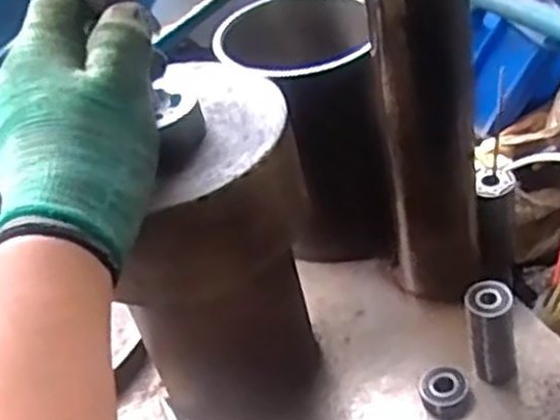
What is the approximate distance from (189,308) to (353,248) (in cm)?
22.4

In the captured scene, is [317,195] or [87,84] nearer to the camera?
[87,84]

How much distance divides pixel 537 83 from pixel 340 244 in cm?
30.7

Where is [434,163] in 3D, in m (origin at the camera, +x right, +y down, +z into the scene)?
(0.108, -0.033, 0.557)

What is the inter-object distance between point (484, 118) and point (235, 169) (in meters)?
0.49

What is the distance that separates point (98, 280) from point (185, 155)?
11.9cm

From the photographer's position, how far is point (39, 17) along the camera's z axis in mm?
405

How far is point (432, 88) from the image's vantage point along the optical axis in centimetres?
51.9

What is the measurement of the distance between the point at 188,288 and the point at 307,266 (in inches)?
9.09

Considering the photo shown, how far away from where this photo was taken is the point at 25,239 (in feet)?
1.12

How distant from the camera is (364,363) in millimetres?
594

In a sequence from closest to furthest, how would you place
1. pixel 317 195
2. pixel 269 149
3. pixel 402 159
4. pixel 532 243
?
pixel 269 149
pixel 402 159
pixel 317 195
pixel 532 243

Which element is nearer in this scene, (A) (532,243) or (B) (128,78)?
(B) (128,78)

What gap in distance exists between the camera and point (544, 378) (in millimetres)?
551

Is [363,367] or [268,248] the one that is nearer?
[268,248]

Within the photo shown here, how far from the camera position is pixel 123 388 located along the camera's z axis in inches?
24.50

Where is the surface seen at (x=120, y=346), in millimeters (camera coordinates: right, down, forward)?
(-116, 102, 622)

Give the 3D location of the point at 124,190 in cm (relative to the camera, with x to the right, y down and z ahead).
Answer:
(-6.8, -0.9, 37.5)

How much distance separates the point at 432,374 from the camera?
1.817 ft

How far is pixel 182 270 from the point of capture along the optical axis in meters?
0.45

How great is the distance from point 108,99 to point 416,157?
0.24 m

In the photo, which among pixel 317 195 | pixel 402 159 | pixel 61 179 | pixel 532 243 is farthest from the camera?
pixel 532 243

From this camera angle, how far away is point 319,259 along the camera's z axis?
679 millimetres
